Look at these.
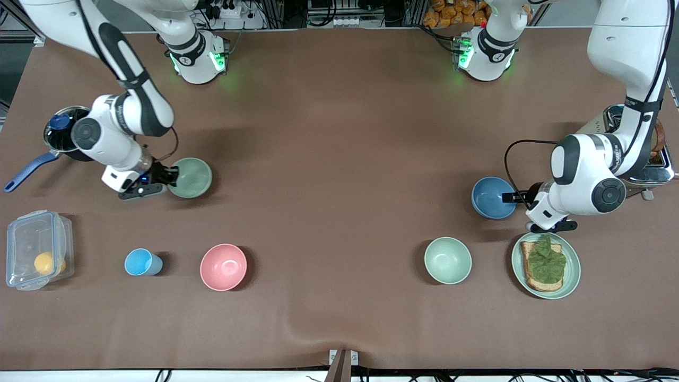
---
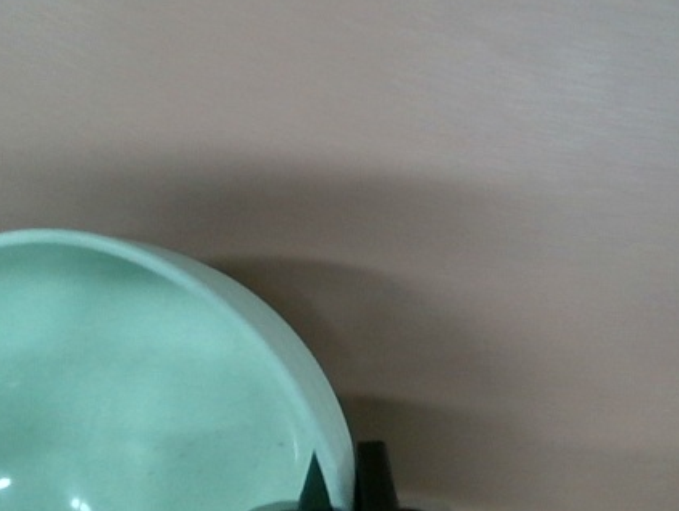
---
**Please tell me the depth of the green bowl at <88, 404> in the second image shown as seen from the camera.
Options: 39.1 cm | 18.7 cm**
18.7 cm

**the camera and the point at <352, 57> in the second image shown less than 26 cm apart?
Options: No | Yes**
Yes

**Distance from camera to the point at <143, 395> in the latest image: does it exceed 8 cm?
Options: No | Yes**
Yes

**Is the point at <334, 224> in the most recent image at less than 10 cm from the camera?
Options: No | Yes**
No

